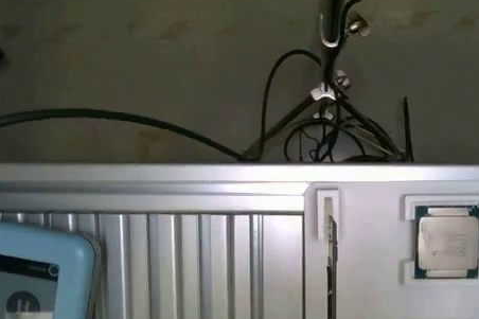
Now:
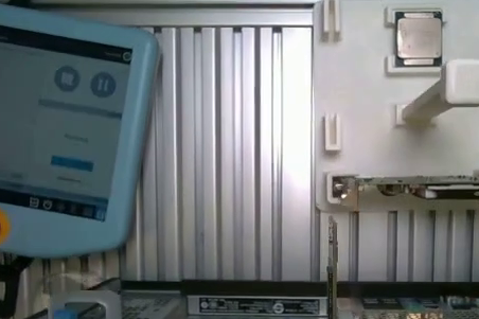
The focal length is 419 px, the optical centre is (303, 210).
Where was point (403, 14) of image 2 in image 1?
[426, 209]
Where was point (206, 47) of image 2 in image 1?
[163, 239]
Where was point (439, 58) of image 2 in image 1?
[474, 270]
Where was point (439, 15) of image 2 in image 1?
[475, 211]
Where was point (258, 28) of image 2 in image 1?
[231, 215]
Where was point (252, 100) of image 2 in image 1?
[224, 309]
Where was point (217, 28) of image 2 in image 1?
[178, 214]
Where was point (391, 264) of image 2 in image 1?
out of view
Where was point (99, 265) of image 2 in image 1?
out of view
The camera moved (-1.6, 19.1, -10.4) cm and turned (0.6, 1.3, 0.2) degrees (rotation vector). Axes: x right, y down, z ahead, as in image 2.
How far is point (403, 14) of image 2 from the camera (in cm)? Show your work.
In image 1: (426, 209)
Lens distortion: small
Without the rotation = (426, 209) rotated by (-0.6, -1.3, -0.2) degrees = (416, 213)
Parallax in y = 213 - 14 = 199 px
Pixels from centre = 213 - 210 = 3 px
Depth = (focal length * move down - pixels from centre * move ahead) / parallax = (419 * 19.1 - 3 * (-10.4)) / 199 = (8002.9 - (-31.2)) / 199 = 8034.1 / 199 = 40.4 cm
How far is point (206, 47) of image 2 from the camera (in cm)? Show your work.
In image 1: (163, 239)
Lens distortion: small
Without the rotation = (163, 239) rotated by (-0.6, -1.3, -0.2) degrees = (152, 244)
Parallax in y = 244 - 47 = 197 px
Pixels from centre = 244 - 210 = 34 px
Depth = (focal length * move down - pixels from centre * move ahead) / parallax = (419 * 19.1 - 34 * (-10.4)) / 197 = (8002.9 - (-353.6)) / 197 = 8356.5 / 197 = 42.4 cm
